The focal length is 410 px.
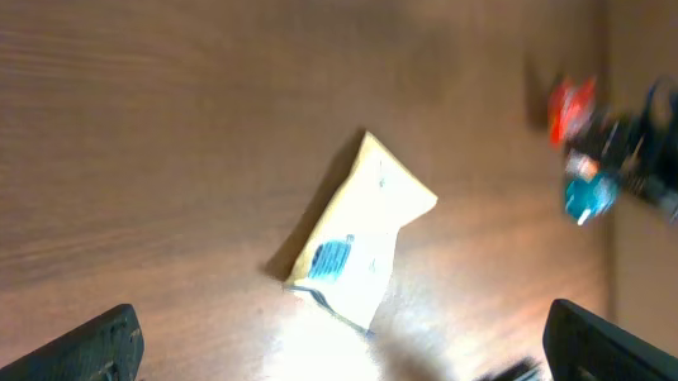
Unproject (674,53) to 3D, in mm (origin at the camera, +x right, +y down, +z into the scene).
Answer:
(663, -270, 785)

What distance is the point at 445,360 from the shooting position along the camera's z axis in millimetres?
622

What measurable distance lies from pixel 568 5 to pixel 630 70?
0.689 feet

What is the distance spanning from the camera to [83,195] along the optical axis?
36.4cm

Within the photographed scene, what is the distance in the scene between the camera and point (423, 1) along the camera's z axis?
57.6cm

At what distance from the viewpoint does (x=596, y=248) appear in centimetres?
87.3

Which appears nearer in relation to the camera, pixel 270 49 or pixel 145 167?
pixel 145 167

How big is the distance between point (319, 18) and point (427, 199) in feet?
0.91

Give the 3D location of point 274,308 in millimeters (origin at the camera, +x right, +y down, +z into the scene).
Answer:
(-72, 132, 467)

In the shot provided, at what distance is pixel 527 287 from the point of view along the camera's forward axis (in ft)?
2.42

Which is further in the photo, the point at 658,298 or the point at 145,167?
the point at 658,298

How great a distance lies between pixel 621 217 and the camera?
2.976ft

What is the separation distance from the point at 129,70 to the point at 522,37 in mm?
632

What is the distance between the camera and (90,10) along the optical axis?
0.36 metres

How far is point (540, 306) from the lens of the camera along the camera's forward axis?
0.76 meters

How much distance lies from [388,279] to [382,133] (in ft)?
0.64

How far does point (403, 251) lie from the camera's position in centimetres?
56.9

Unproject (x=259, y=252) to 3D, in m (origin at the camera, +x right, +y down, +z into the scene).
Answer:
(-0.087, 0.068, 0.455)

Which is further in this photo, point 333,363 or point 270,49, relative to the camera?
point 333,363

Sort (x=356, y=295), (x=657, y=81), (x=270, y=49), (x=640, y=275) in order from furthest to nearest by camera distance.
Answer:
(x=640, y=275) → (x=657, y=81) → (x=356, y=295) → (x=270, y=49)

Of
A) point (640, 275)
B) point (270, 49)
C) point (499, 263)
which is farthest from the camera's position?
point (640, 275)

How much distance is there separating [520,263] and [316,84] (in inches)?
19.26

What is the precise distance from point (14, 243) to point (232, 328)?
21.1 centimetres
